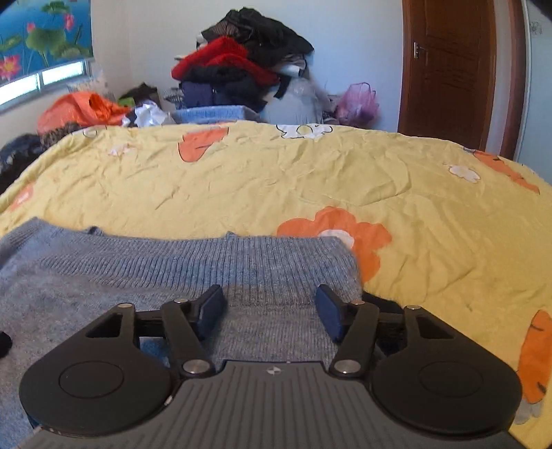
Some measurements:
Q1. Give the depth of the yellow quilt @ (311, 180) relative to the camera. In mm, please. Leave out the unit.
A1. 296

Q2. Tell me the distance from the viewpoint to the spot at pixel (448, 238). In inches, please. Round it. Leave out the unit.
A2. 8

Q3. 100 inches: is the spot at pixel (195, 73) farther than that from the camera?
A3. No

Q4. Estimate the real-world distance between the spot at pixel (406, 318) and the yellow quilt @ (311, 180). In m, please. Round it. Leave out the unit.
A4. 0.24

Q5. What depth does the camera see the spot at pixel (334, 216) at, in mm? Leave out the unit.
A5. 237

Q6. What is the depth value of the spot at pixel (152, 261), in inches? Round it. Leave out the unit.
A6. 7

